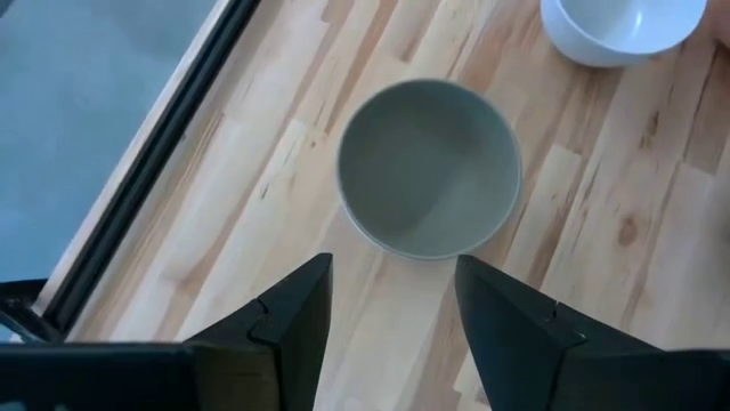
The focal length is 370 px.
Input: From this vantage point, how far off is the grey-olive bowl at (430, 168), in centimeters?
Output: Roughly 35.9 cm.
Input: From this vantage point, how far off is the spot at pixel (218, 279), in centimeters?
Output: Roughly 36.5 cm.
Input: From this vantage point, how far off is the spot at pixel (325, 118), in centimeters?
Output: Roughly 39.2 cm.
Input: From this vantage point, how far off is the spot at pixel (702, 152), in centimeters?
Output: Roughly 40.0 cm.
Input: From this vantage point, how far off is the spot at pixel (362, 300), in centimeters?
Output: Roughly 36.7 cm.
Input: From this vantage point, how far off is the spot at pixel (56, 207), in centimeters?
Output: Roughly 123.2 cm.
